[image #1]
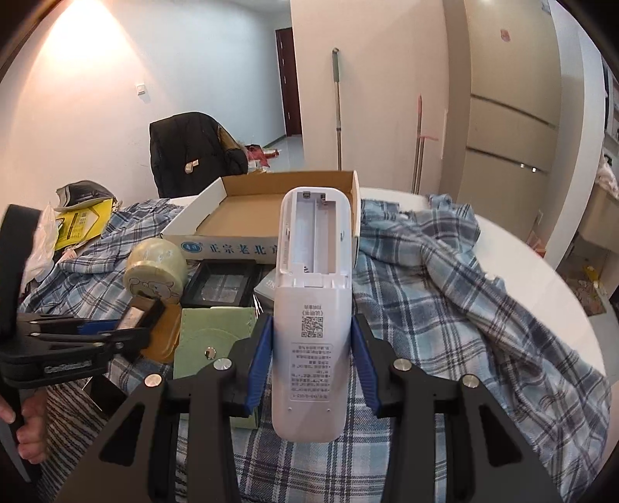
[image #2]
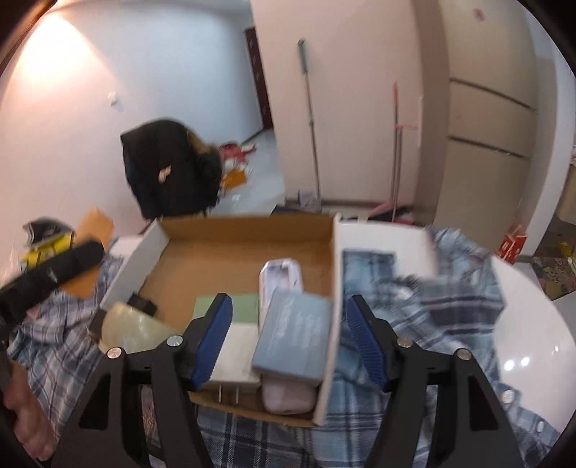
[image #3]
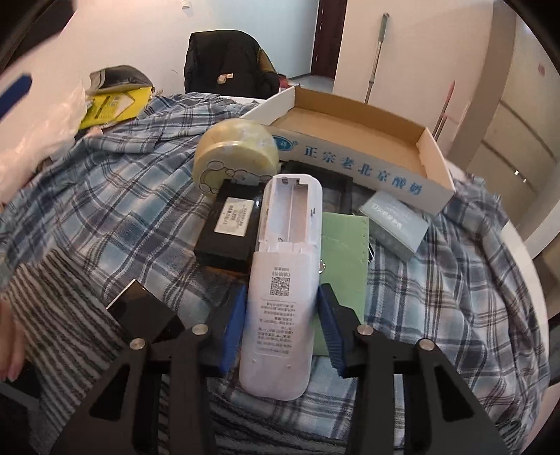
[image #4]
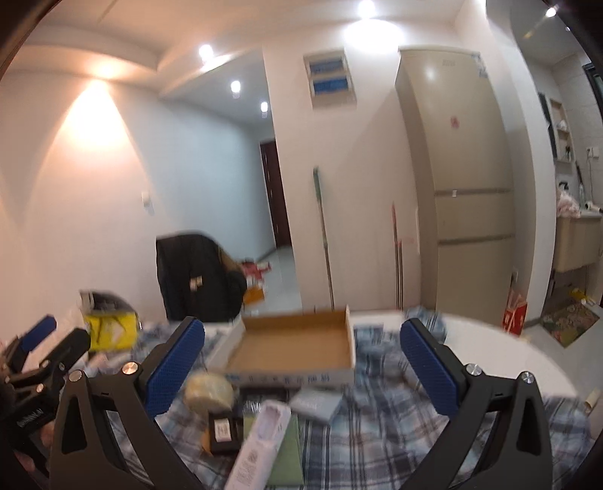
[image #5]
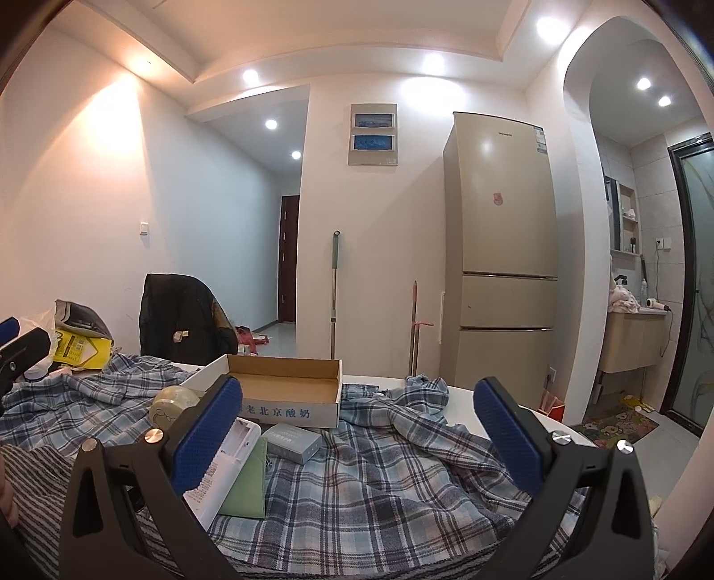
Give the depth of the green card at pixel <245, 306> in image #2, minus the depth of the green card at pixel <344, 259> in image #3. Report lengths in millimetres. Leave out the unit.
67
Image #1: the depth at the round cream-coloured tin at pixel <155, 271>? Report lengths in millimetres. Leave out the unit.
192
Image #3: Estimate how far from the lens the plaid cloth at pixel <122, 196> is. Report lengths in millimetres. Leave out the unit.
191
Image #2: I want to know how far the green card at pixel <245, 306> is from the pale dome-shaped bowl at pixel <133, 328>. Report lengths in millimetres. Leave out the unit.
107
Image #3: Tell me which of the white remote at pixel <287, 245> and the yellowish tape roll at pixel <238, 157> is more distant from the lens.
yellowish tape roll
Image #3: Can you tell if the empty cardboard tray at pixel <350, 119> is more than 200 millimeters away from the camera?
Yes.
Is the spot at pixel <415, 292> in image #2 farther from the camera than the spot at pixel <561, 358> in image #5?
No.
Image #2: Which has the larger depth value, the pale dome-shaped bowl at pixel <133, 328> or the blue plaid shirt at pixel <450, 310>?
blue plaid shirt
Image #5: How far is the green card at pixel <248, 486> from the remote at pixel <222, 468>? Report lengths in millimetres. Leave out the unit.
31
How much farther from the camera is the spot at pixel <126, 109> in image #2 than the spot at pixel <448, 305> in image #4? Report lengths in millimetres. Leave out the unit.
202
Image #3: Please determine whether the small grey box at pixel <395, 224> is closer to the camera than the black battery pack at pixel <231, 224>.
No.
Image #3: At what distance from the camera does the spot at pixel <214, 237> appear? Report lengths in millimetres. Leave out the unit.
131
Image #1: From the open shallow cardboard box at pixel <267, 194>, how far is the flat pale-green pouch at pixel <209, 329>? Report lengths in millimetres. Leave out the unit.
283
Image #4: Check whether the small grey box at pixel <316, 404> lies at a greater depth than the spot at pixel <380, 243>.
No.
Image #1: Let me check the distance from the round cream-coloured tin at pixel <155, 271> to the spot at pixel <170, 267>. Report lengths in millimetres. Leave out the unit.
18
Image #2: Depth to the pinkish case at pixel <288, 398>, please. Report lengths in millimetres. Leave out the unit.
124
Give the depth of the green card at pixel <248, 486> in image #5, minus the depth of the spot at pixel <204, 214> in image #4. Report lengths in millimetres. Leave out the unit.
-2445
